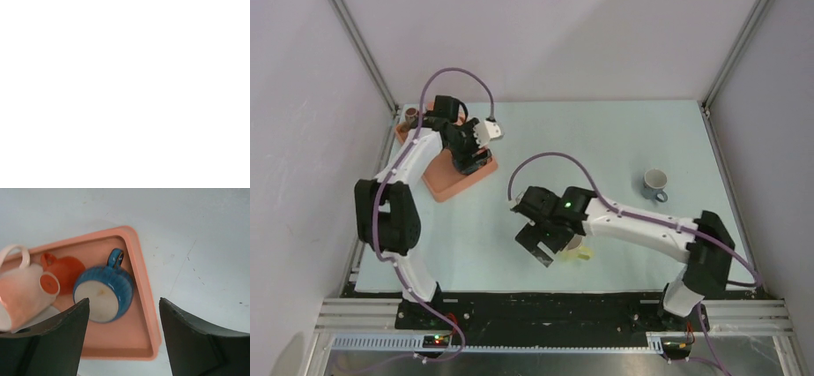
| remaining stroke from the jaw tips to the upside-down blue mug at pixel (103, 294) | 3 centimetres |
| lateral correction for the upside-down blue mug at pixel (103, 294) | left |
